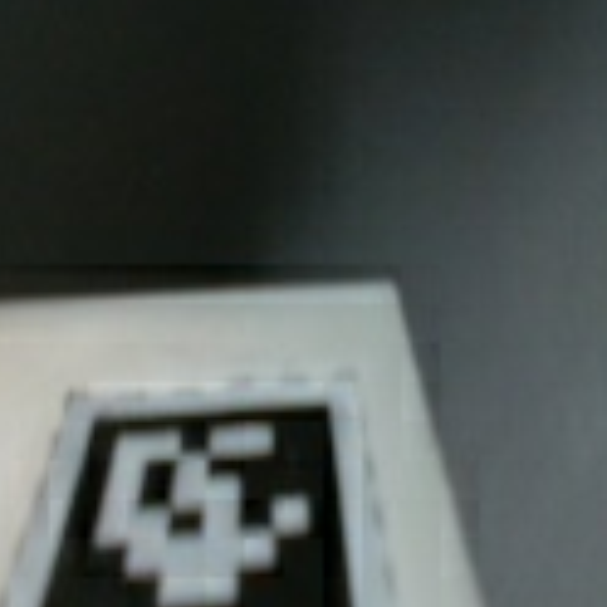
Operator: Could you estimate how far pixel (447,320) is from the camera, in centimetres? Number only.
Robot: 12
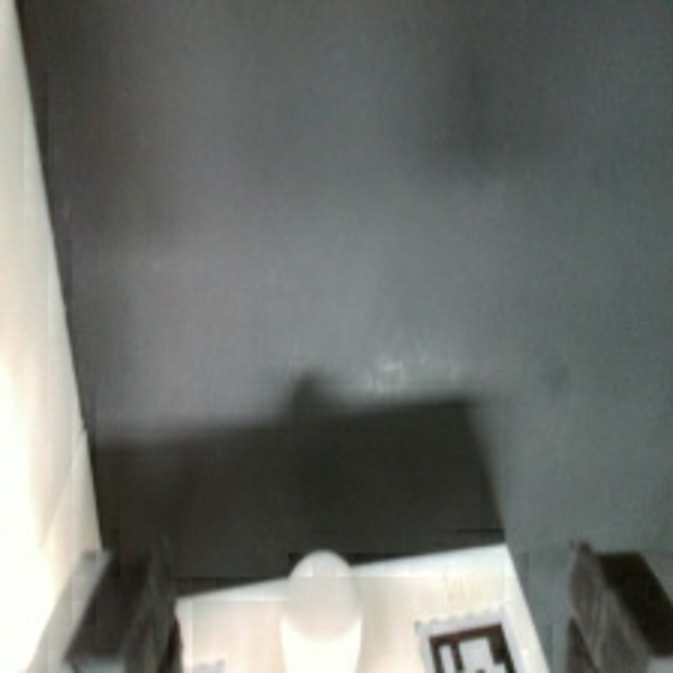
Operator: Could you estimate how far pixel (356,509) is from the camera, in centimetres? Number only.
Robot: 13
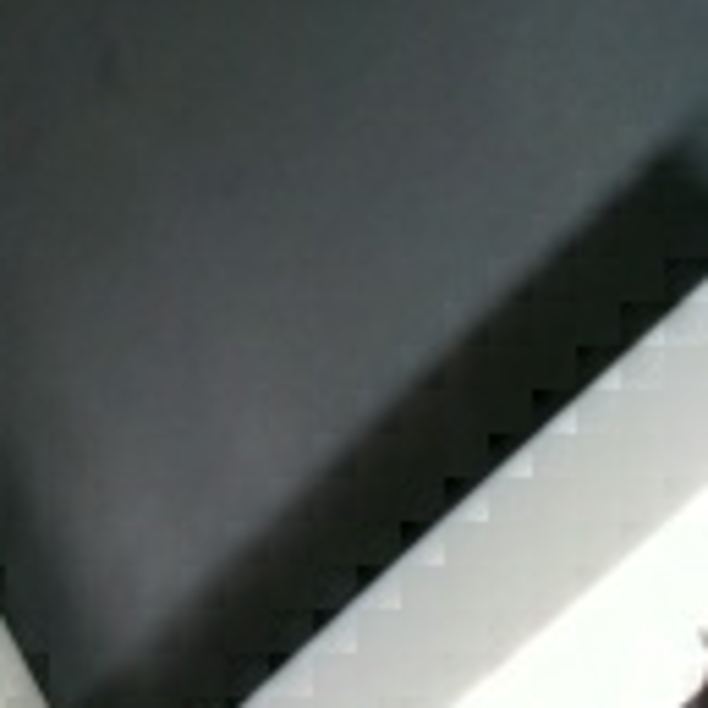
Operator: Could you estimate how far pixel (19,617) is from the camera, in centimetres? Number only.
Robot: 18
